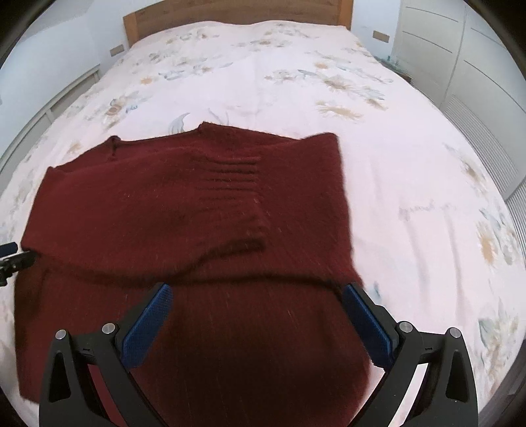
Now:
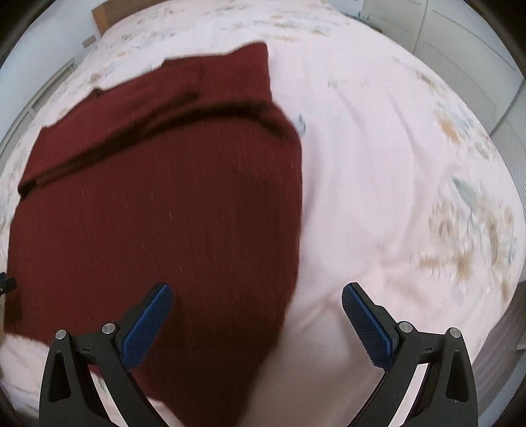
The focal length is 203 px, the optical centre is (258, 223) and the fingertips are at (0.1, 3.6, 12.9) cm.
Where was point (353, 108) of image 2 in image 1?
[421, 259]
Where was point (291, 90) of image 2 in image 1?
[366, 230]
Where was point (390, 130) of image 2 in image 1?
[446, 284]
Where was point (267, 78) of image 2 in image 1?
[347, 218]
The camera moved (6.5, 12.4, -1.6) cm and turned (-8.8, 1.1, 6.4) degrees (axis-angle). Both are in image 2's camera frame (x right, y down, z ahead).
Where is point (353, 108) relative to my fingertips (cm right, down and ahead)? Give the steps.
In image 1: (421, 259)
Lens distortion: too large to triangulate
Estimated depth ≈ 18.4 cm
Right of the camera ≈ 10.7 cm
Down from the camera ≈ -13.0 cm
From the fingertips = (right, down, depth) − fingertips = (10.7, -13.0, 18.4) − (0.1, 3.6, 12.9) = (10.6, -16.6, 5.5) cm
Between the fingers? no
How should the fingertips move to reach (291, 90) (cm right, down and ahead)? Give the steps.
In image 1: (366, 230)
Lens distortion: too large to triangulate
Estimated depth ≈ 19.7 cm
Right of the camera ≈ 3.8 cm
Down from the camera ≈ -15.5 cm
From the fingertips = (right, down, depth) − fingertips = (3.8, -15.5, 19.7) − (0.1, 3.6, 12.9) = (3.7, -19.1, 6.8) cm
Between the fingers? no
